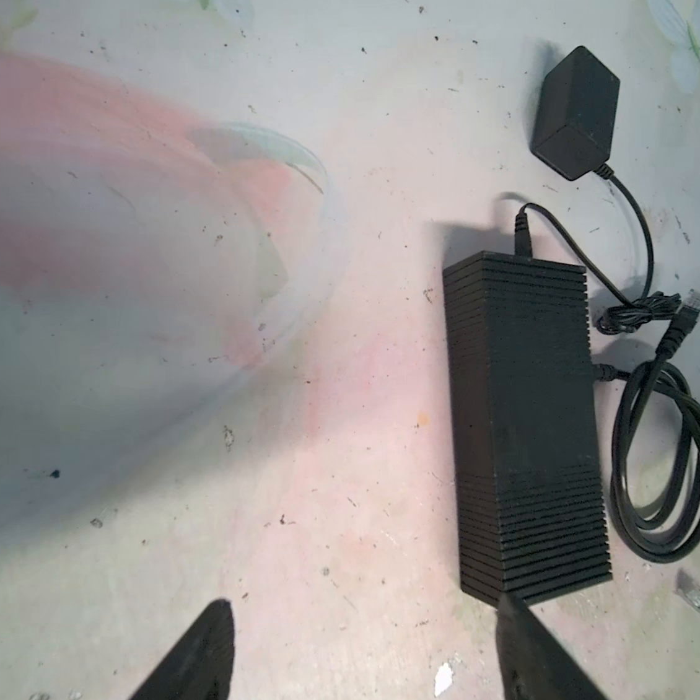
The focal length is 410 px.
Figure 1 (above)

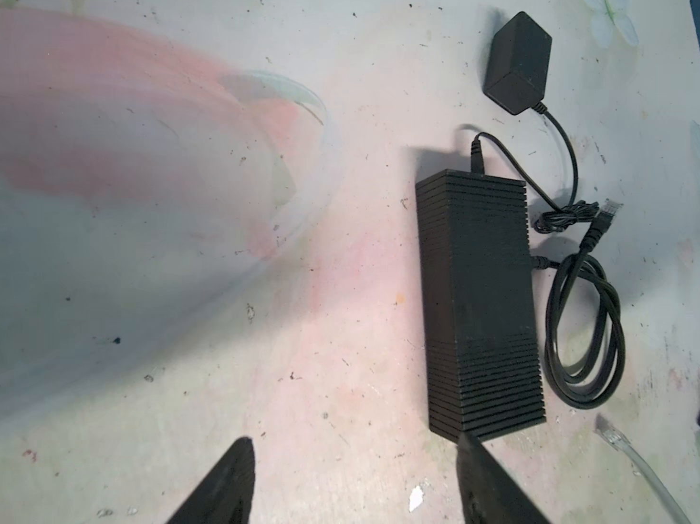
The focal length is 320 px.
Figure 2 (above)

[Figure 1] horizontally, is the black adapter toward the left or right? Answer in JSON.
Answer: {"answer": "right"}
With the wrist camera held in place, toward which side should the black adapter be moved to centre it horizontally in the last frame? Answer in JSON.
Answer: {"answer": "left"}
